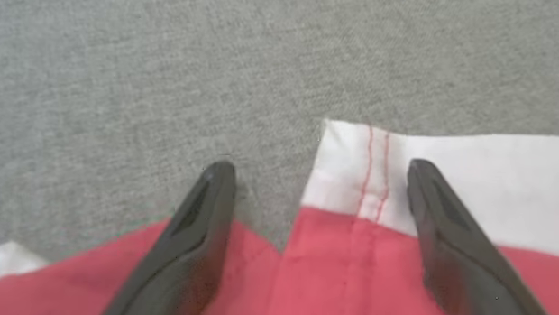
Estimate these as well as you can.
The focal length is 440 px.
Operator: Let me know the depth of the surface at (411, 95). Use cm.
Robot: ~13.5 centimeters
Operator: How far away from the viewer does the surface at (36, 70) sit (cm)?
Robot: ~13.2 centimeters
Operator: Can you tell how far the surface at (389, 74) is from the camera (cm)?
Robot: ~13.9 centimeters
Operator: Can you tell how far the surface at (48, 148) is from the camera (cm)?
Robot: ~12.0 centimeters
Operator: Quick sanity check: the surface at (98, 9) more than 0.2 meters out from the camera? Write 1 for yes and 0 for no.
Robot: 0
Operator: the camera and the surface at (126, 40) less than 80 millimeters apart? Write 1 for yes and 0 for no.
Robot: 0
